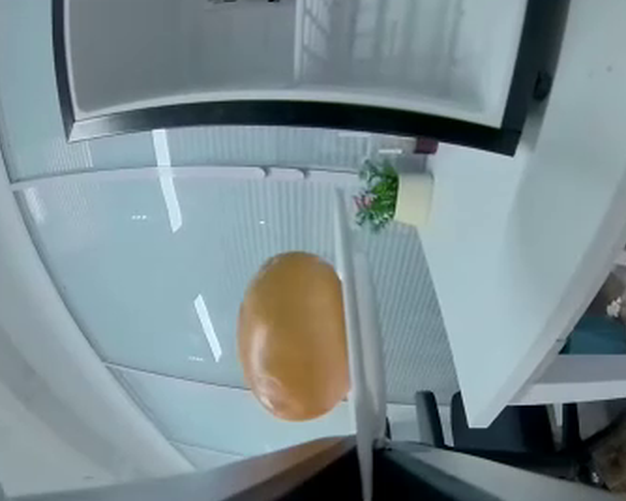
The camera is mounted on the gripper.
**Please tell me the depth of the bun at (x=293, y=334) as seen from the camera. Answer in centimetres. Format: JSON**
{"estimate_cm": 12.4}

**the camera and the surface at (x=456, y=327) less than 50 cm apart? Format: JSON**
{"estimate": true}

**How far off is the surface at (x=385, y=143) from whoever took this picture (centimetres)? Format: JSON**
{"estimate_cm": 60.2}

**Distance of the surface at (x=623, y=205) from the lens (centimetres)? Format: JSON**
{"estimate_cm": 11.2}

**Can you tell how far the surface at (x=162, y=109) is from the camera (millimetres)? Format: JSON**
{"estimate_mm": 243}

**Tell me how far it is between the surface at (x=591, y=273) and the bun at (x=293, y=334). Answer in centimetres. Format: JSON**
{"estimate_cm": 20.2}

